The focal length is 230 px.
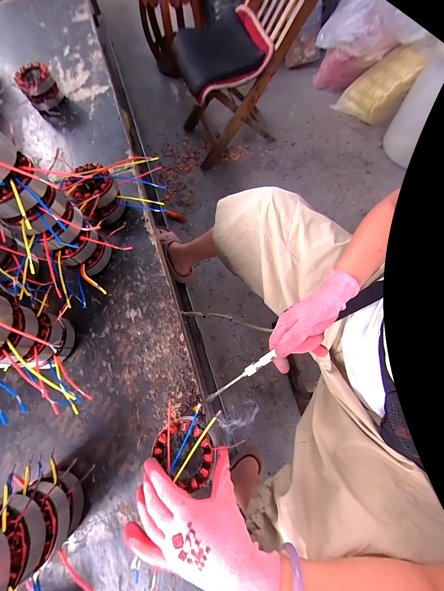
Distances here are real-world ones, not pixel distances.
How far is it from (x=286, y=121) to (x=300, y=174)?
1.119ft

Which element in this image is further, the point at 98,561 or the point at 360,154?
the point at 360,154

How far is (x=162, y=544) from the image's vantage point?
0.252 meters

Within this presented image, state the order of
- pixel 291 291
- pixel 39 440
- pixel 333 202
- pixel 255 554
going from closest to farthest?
pixel 255 554
pixel 39 440
pixel 291 291
pixel 333 202

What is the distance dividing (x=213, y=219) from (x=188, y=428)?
0.927 metres

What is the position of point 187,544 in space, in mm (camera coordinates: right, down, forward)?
(-36, 261, 242)

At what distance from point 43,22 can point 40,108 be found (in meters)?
0.432

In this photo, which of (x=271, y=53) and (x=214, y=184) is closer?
(x=271, y=53)

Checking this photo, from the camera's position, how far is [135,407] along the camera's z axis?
1.205 ft

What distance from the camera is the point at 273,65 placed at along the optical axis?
83.4cm

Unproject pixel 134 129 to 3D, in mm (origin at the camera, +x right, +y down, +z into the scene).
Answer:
(-435, -824, 1145)

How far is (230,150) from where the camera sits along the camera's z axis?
117.8 cm

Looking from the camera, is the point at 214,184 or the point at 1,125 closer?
the point at 1,125

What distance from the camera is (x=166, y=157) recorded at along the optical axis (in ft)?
3.940

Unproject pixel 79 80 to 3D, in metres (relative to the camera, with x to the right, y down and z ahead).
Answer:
(-0.386, -0.584, 0.627)

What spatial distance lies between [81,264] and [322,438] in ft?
1.722

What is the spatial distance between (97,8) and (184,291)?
1.885 m

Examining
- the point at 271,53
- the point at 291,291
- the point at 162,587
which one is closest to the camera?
the point at 162,587

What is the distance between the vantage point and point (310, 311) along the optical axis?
30.7cm

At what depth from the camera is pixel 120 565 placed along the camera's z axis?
30.9cm

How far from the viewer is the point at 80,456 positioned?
0.353 meters

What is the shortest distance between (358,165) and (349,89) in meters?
0.400

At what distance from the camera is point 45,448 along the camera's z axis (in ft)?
1.175
